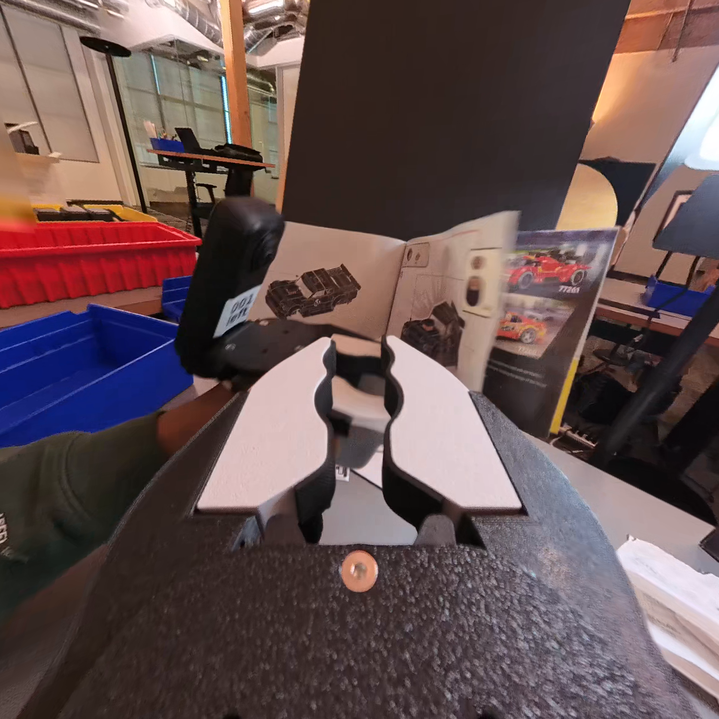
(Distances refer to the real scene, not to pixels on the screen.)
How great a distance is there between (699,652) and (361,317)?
0.420m

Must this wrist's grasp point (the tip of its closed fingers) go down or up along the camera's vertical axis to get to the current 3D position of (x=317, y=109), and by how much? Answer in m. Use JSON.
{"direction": "up", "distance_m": 0.255}

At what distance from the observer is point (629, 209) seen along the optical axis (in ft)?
3.756

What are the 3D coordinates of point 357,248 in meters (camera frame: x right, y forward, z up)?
(-0.002, 0.315, 0.116)

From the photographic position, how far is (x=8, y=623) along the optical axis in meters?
0.242

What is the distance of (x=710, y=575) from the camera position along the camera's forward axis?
317mm

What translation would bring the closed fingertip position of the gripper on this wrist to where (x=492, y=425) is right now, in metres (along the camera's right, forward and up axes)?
(0.036, -0.062, -0.026)

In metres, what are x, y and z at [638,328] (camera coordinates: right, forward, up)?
(1.155, 1.248, 0.128)

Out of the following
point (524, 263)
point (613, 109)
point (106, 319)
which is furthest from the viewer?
point (613, 109)

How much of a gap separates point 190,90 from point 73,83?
6.142 ft

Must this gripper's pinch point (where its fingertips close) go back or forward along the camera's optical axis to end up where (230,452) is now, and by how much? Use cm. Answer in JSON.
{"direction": "back", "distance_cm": 7.0}

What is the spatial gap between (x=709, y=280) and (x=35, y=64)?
8.424 meters

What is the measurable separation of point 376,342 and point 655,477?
1.709 metres

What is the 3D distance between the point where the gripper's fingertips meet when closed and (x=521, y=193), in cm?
25.2

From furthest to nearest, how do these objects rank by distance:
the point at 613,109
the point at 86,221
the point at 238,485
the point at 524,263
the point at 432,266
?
1. the point at 613,109
2. the point at 86,221
3. the point at 432,266
4. the point at 524,263
5. the point at 238,485

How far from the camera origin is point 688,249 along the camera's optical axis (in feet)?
1.030

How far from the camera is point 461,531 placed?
0.063m

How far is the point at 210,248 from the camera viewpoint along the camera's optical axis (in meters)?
0.156

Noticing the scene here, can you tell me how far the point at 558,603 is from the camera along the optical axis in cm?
4.6

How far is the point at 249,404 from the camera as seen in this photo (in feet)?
0.293

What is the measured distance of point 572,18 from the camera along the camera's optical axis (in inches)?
9.83

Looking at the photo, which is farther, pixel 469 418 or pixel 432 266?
pixel 432 266

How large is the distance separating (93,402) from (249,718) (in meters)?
0.436

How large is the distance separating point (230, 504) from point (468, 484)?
0.052 m

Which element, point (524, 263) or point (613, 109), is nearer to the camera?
point (524, 263)

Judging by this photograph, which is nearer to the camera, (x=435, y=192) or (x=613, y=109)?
(x=435, y=192)

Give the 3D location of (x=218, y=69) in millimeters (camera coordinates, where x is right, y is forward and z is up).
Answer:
(-2193, 4693, 4518)
